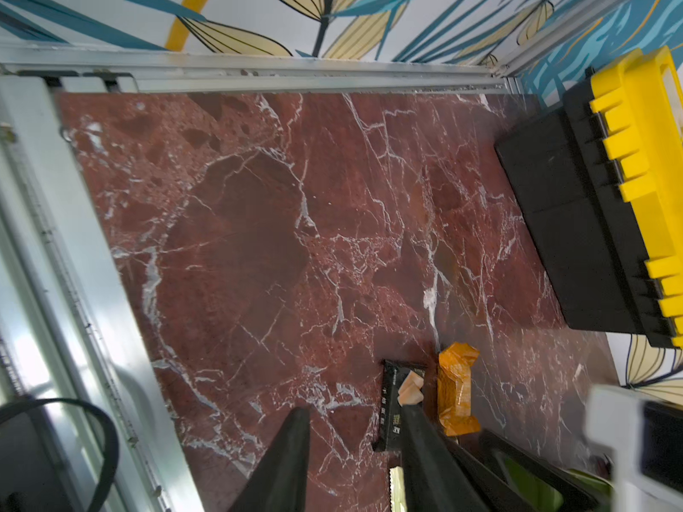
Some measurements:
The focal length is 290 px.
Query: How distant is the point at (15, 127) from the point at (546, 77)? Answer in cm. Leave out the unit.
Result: 72.4
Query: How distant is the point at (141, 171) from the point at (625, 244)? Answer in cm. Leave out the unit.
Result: 52.3
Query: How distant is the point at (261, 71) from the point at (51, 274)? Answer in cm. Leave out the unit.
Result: 23.8
